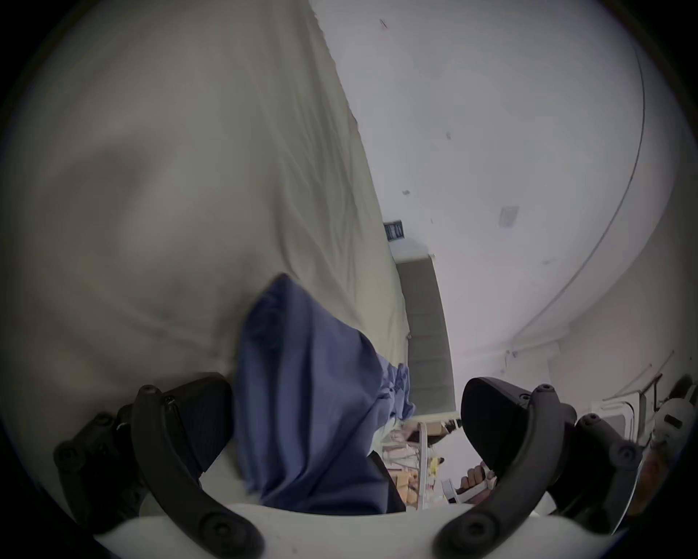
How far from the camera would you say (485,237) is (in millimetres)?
1434

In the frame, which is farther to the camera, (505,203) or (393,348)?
(505,203)

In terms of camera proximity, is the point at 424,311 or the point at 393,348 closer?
the point at 393,348

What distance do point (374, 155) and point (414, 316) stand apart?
1011 millimetres

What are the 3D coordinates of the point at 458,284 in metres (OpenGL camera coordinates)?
(1.175, -0.047, -2.018)

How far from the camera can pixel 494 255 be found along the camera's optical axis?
1599 millimetres

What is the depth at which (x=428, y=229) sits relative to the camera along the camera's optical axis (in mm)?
1417

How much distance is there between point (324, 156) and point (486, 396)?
0.866 ft

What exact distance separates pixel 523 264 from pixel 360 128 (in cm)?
206.1

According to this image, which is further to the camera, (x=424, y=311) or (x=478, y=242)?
(x=478, y=242)

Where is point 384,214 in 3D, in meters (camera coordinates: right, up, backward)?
(0.236, 0.436, -1.321)

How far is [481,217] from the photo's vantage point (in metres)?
1.27

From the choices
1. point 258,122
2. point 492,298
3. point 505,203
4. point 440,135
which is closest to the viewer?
point 258,122

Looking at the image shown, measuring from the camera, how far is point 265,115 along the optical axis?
10.1cm

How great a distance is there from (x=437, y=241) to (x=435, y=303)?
512mm

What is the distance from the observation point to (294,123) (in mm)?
141

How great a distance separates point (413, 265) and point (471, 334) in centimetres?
220.7

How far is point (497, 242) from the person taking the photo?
146.5 centimetres

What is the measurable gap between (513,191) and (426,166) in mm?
692

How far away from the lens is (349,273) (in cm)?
27.3

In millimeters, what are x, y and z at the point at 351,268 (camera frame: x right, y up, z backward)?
(3, 17, -290)

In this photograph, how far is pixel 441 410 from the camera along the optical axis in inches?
37.25

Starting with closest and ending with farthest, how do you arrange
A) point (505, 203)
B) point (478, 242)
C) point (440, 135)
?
point (440, 135), point (505, 203), point (478, 242)
